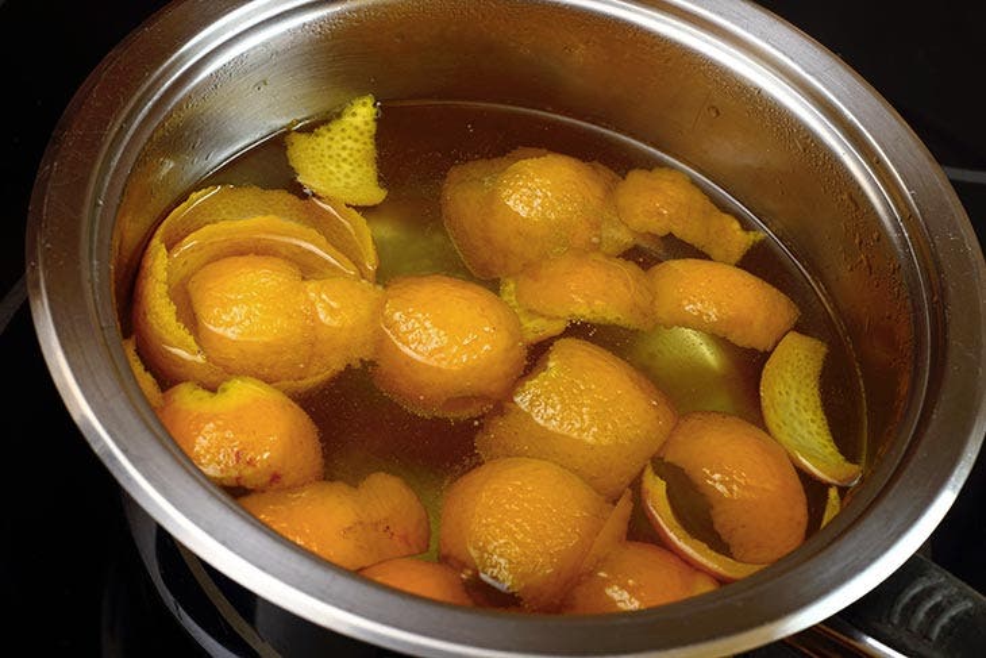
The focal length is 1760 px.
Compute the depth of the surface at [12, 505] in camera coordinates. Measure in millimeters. 450 mm.
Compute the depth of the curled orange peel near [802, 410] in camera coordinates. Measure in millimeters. 447 mm.
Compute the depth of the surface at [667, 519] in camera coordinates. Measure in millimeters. 406 mm.
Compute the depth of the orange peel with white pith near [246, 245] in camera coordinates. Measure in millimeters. 431 mm.
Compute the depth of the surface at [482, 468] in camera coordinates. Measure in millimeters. 406 mm.
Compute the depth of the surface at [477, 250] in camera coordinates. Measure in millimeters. 455 mm.
